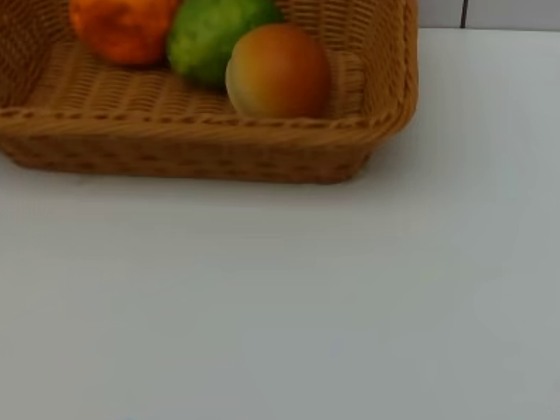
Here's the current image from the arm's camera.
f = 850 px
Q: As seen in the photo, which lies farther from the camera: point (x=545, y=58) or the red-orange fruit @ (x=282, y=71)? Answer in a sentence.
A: Seen from the camera, of point (x=545, y=58) and the red-orange fruit @ (x=282, y=71) the further one is point (x=545, y=58).
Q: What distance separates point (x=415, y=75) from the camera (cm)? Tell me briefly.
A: The camera is separated from point (x=415, y=75) by 53.3 cm.
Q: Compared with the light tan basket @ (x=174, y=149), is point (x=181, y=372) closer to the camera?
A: yes
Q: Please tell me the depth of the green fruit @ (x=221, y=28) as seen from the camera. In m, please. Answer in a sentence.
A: Seen from the camera, the green fruit @ (x=221, y=28) lies at a depth of 0.573 m.
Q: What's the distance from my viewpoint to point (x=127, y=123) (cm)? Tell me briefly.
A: In camera coordinates, point (x=127, y=123) has a depth of 50.4 cm.
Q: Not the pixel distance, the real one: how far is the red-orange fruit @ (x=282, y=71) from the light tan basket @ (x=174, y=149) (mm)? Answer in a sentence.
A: distance from the red-orange fruit @ (x=282, y=71) to the light tan basket @ (x=174, y=149) is roughly 82 mm
